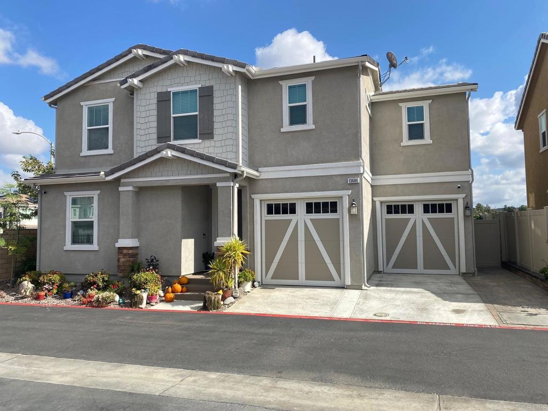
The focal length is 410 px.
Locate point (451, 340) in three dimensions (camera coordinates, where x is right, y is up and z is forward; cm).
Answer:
(327, -248, 745)

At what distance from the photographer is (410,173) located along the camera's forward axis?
14.6 meters

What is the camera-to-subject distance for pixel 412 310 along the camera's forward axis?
9742 millimetres

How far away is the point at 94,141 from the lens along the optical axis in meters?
14.6

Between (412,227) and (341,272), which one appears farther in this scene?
(412,227)

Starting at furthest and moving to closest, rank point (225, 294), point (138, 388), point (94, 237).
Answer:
1. point (94, 237)
2. point (225, 294)
3. point (138, 388)

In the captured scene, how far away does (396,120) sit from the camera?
48.9ft

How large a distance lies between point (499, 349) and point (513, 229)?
33.5ft

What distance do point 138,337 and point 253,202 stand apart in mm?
5840

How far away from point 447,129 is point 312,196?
592 centimetres

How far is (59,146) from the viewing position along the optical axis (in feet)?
49.3

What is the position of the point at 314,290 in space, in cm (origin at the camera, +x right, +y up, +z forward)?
(121, -251, 1198)

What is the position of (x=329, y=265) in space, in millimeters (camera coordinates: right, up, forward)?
(1704, -1834, 12344)

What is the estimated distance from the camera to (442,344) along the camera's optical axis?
7.20m

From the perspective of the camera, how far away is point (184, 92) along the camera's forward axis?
43.5 feet

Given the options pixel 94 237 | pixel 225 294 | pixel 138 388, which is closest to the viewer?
pixel 138 388

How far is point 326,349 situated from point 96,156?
11.2 meters

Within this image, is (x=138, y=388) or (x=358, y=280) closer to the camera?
(x=138, y=388)

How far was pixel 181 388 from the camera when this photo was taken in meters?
5.62

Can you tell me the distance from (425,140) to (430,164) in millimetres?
874

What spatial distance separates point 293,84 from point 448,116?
5889 millimetres

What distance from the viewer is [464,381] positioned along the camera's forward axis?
5.59m
